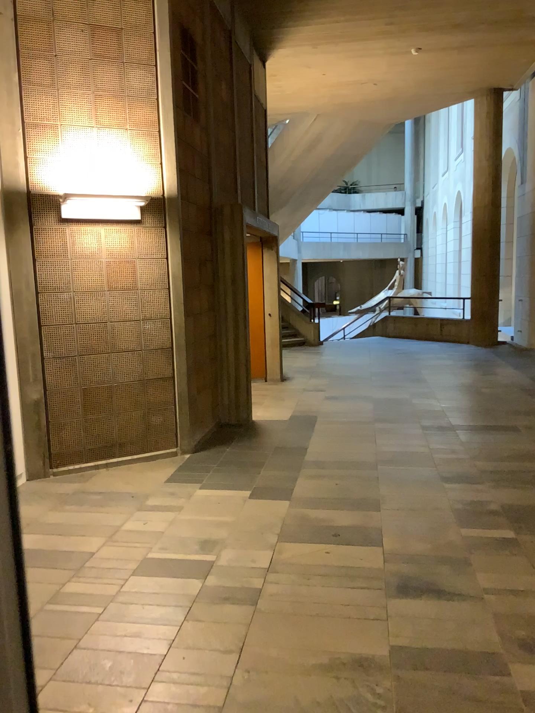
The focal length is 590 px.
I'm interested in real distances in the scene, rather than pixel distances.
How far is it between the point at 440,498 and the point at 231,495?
1.42 metres

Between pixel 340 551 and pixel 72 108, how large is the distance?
12.1 ft

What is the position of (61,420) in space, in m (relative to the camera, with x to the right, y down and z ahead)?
(-1.63, 0.57, 4.72)

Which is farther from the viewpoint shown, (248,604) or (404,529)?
(404,529)

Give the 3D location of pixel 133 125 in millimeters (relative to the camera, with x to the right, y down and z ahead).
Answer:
(-1059, -1784, 4738)

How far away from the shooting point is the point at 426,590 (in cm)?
286

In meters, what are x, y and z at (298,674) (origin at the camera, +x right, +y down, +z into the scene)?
(0.12, 1.26, 2.30)

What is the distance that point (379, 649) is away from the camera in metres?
2.43

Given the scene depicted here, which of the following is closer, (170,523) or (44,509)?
(170,523)

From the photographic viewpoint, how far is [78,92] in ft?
14.8

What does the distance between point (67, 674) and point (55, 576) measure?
857 millimetres

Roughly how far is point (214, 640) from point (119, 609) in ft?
1.76

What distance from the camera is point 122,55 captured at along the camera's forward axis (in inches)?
183

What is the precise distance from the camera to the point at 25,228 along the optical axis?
4.41 meters

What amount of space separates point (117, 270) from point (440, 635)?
138 inches

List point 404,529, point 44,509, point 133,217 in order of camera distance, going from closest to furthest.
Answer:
point 404,529
point 44,509
point 133,217

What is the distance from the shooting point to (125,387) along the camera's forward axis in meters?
4.90

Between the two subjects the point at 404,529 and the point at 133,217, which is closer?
the point at 404,529

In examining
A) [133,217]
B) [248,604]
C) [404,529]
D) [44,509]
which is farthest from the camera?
[133,217]

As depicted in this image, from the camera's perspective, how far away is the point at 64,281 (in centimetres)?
459

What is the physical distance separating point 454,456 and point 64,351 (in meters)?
3.21

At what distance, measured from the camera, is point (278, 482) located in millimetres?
4410

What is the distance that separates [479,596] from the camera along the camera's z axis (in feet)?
9.20
